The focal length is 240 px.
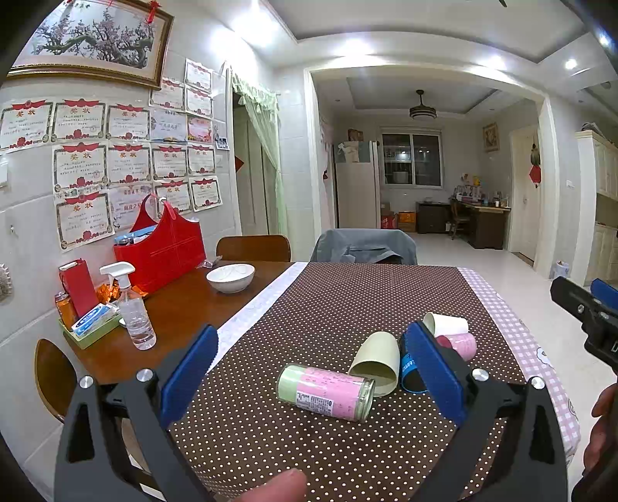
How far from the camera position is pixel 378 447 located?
0.757 ft

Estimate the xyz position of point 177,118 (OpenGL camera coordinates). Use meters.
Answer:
(-0.742, 0.784, -1.006)

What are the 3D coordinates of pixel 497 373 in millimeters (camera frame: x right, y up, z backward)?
(342, -211, -294)

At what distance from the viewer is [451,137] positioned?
152.97 inches

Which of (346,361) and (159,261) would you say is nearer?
(346,361)

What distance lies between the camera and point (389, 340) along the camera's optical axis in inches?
14.53

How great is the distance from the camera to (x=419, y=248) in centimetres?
343.0

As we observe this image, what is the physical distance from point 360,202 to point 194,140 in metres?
3.066

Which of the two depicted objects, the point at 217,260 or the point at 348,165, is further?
the point at 348,165

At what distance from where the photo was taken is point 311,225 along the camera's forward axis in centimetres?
259.7

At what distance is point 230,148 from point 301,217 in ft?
3.932

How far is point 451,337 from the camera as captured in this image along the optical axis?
34.5cm

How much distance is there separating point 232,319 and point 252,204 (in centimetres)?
210.8

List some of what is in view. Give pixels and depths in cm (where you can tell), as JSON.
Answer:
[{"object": "red bag", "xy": [162, 247], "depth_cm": 81.0}, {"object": "blue cup", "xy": [408, 371], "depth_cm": 31.0}, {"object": "pale green cup", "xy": [377, 363]}, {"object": "spray bottle", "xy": [131, 309], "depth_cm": 42.4}, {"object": "white cup", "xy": [444, 324], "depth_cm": 38.7}, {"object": "pink cup", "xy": [458, 346]}]

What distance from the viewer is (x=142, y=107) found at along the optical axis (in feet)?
2.479

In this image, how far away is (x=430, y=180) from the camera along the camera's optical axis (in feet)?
14.364

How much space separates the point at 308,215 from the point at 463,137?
405.5 cm

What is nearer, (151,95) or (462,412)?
(462,412)
